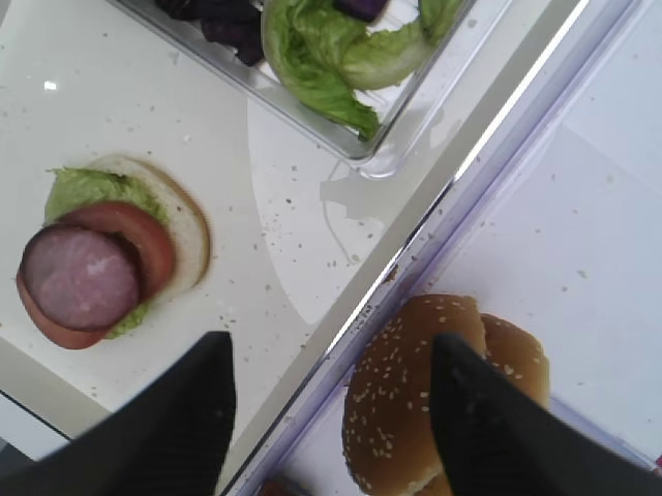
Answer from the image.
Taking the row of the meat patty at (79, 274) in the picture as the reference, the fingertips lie below it.
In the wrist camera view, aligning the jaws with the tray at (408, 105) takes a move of 30 mm to the right and 47 mm up.
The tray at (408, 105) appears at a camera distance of 202 mm.
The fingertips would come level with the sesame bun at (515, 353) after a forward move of 72 mm.
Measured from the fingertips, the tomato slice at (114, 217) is 178 mm away.
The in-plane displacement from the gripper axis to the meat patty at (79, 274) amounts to 125 mm to the left and 37 mm down.
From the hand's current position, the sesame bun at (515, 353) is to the right.
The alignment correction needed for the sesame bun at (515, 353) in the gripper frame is 73 mm to the right and 46 mm down.
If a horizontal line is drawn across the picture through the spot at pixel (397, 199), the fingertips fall below it.
